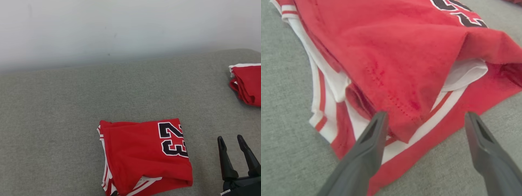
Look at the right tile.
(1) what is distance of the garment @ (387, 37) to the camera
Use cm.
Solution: 15.1
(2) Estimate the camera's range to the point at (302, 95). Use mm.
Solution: 147
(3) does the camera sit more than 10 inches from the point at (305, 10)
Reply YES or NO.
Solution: NO
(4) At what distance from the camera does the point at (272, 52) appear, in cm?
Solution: 16.6
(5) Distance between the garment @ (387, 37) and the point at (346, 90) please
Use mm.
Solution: 53
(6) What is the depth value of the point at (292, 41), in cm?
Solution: 17.9
